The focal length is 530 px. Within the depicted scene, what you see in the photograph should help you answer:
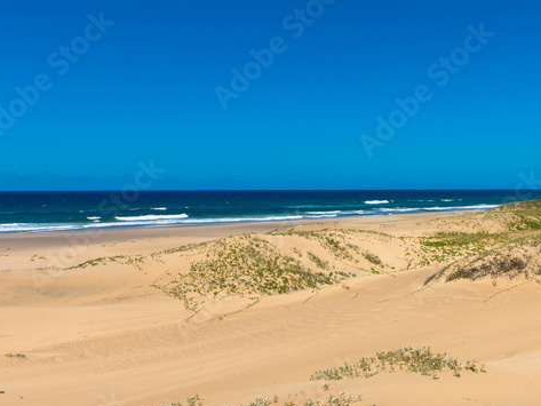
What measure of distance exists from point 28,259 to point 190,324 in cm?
1978

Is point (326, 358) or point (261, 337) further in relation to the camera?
point (261, 337)

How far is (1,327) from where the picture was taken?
17953 mm

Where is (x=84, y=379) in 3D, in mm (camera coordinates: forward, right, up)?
(13159, -4270, -4157)

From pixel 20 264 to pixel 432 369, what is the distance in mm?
26734

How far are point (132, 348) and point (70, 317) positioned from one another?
4506mm

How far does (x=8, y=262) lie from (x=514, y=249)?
89.1ft

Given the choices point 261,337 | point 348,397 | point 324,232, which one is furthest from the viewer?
point 324,232

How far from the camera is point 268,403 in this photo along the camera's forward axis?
8466 mm

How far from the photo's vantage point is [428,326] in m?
14.8

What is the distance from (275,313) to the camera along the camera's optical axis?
59.3ft

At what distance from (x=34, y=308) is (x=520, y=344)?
16754 mm

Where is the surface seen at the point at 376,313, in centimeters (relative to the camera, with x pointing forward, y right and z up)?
(1666, 344, -357)

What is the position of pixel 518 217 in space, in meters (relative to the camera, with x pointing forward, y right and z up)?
(41.56, 20.51, -1.26)

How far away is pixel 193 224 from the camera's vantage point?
64.9m

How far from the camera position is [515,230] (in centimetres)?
3848

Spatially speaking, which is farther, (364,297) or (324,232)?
(324,232)

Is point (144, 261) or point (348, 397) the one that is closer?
point (348, 397)

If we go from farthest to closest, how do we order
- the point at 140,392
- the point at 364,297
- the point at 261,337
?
the point at 364,297
the point at 261,337
the point at 140,392

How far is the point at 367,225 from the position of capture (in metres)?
49.7

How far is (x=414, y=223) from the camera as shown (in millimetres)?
44700

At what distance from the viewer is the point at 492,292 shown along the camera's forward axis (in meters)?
16.8

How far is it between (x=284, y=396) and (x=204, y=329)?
8.56 m
